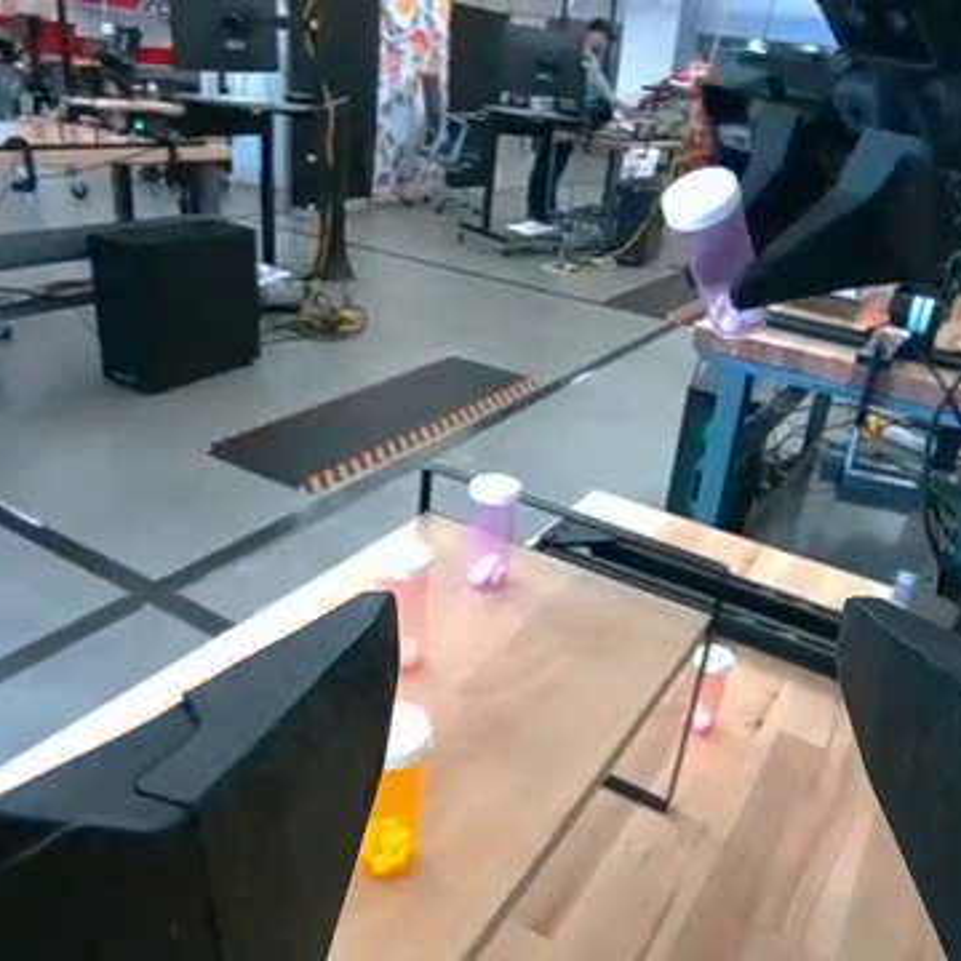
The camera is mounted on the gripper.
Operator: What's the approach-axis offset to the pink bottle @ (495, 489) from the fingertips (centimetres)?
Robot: About 35.0cm, forward only.
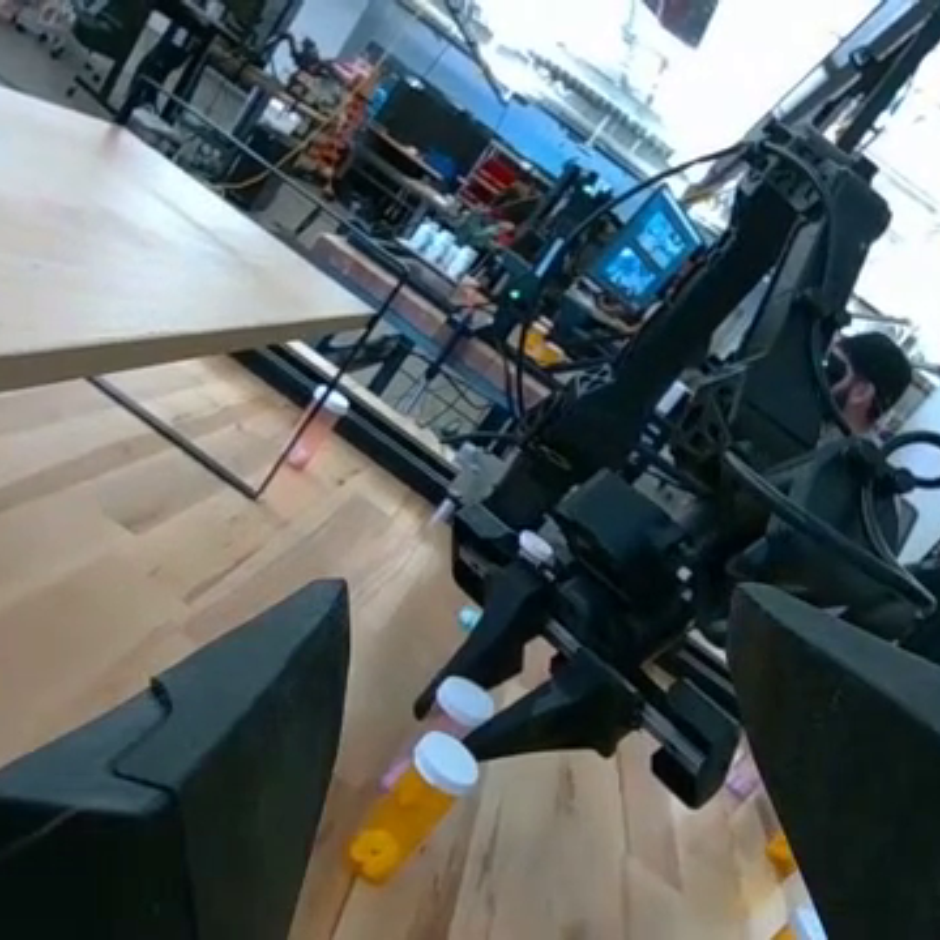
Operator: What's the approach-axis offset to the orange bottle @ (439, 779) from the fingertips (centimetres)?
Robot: About 16.4cm, forward only.
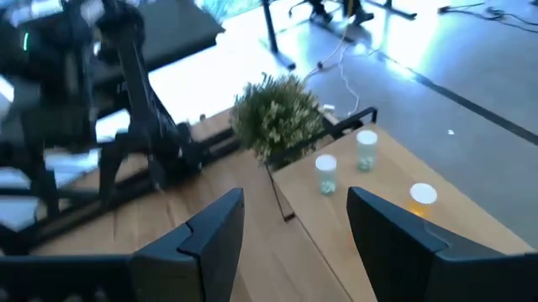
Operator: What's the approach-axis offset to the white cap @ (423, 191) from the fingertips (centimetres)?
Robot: About 16.4cm, forward only.
